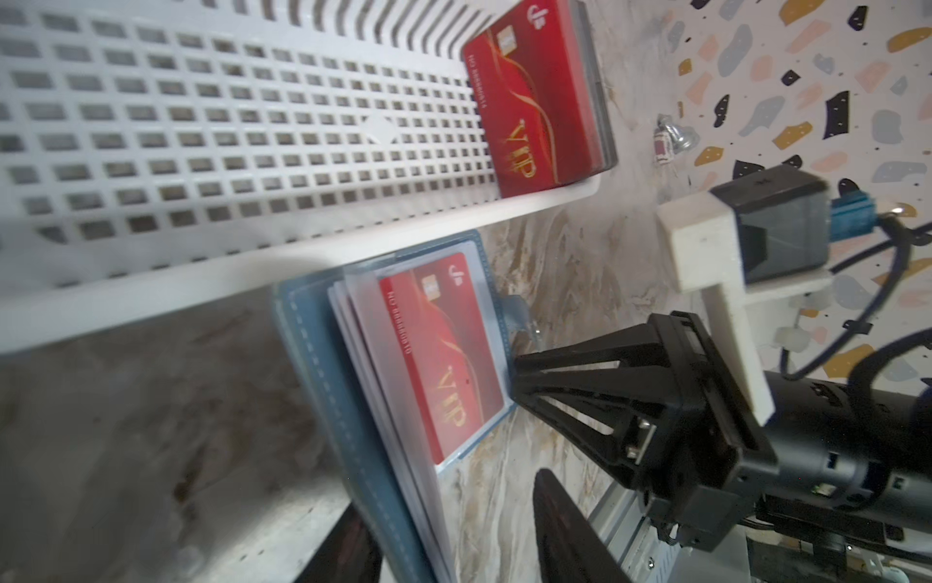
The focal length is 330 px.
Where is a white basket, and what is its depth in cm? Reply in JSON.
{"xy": [211, 132], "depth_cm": 10.9}
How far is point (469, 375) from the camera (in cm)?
17.0
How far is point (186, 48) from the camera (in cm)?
10.6
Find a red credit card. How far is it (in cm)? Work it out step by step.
Pixel: (432, 304)
Endpoints: (421, 266), (472, 435)
Size in pixels = sqrt((472 - 421)**2 + (435 - 266)**2) = 177 px
True size ~ 8.5 cm
Distance = focal length * true size / size in pixels = 330 * 8.5 / 177 = 15.8 cm
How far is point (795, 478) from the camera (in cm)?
14.4
